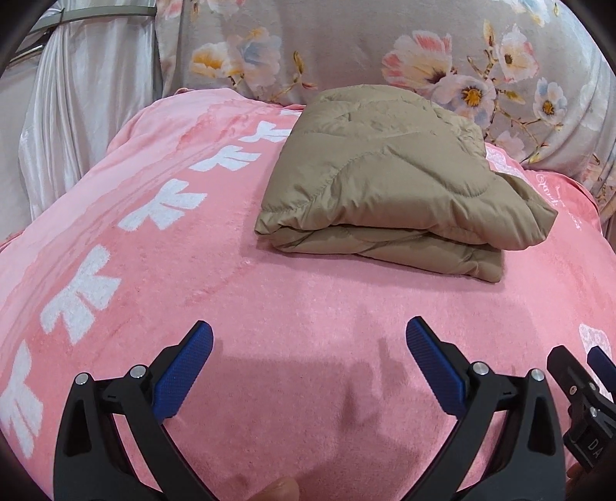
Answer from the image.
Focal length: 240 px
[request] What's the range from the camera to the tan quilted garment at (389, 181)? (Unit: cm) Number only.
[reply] 14.4
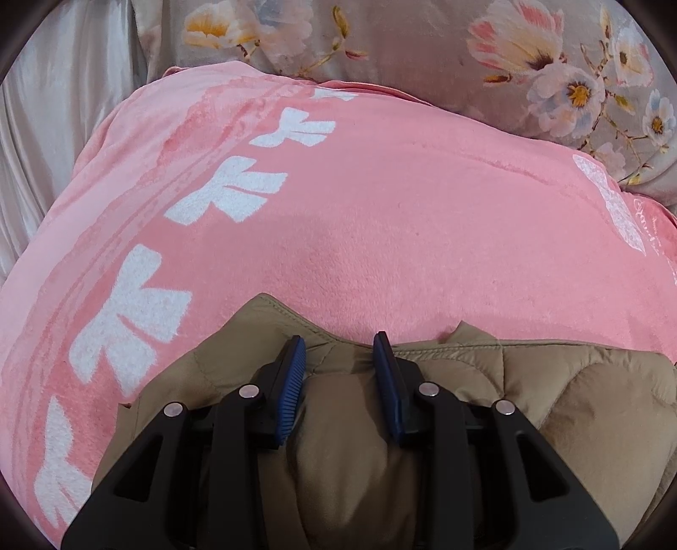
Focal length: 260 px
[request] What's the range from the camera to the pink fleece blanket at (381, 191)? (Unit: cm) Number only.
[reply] 22.6
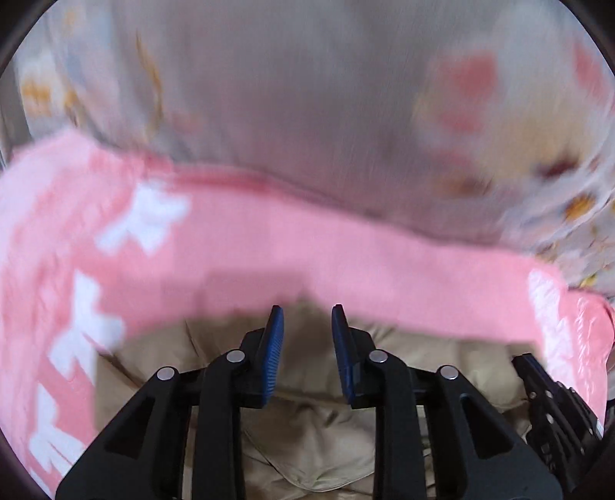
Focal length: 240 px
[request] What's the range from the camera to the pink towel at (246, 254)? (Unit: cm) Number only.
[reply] 20.5
